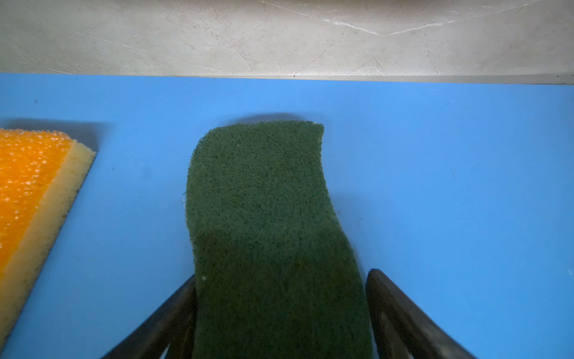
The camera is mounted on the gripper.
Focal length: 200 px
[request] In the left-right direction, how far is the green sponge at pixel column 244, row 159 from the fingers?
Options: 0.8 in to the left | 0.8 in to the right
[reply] 0.8 in to the left
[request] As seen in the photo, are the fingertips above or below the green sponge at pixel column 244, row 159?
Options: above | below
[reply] below
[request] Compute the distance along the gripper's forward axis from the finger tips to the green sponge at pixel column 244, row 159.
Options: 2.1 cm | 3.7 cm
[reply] 3.7 cm
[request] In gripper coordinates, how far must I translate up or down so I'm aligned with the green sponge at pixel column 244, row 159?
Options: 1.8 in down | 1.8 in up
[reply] 1.8 in up
